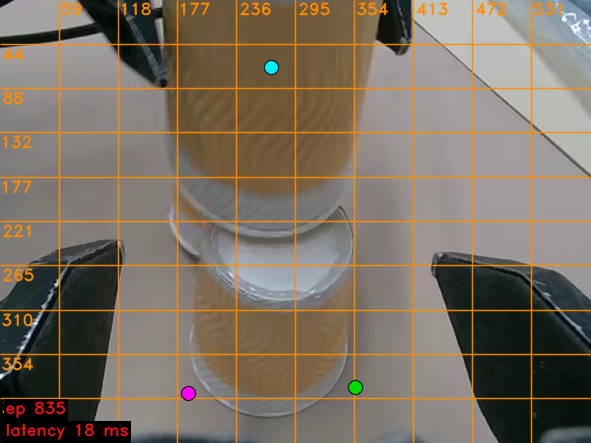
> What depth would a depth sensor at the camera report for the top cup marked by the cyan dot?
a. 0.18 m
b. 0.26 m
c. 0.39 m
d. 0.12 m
d
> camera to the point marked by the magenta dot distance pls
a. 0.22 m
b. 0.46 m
a
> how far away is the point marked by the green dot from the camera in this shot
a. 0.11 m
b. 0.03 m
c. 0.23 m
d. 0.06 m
c
